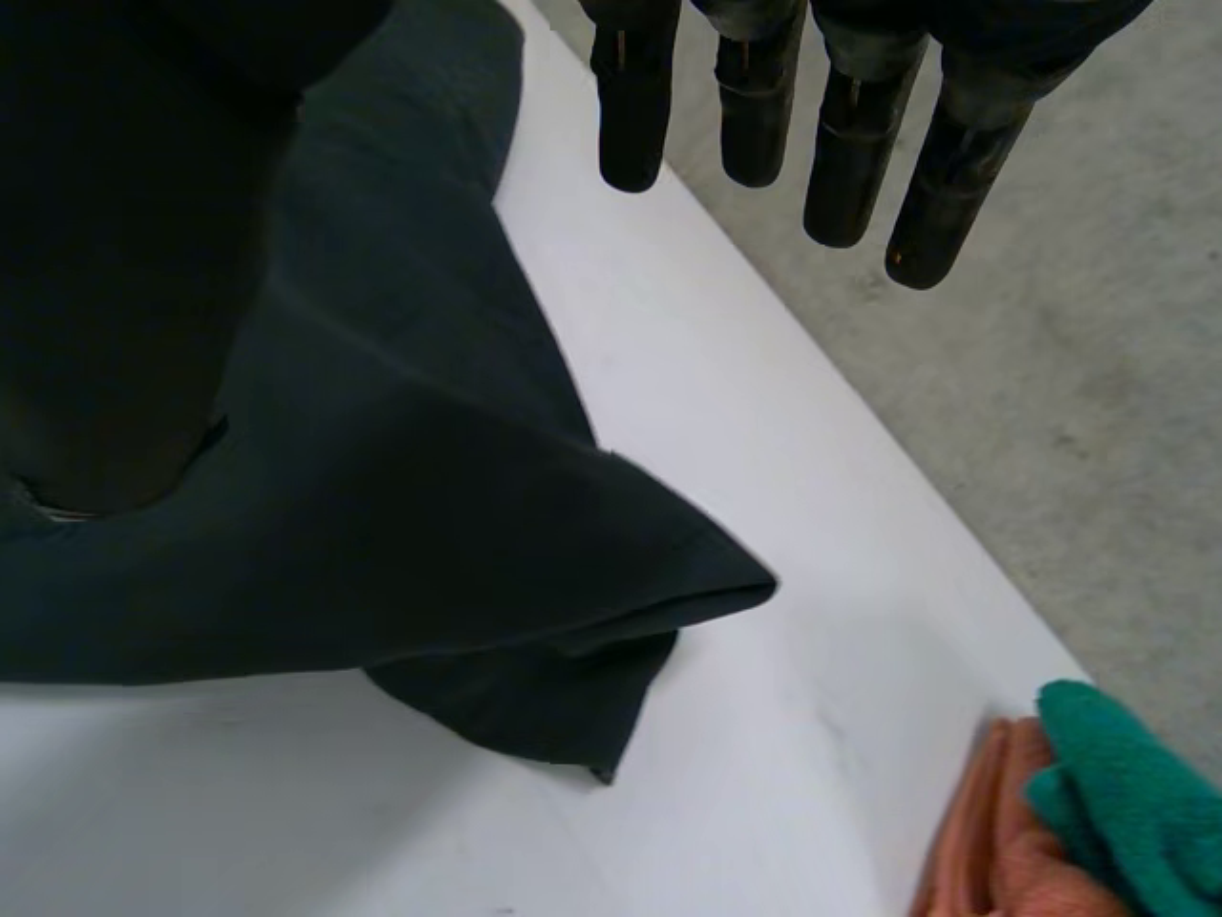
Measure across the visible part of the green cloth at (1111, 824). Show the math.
Actual size: about 5.5 cm
Opposite edges: (1078, 863), (1173, 756)
Apparent size = sqrt((1173 - 1078)^2 + (863 - 756)^2) = 143 px
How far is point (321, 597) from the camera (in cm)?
21.6
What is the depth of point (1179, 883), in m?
0.24
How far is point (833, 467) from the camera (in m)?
0.54
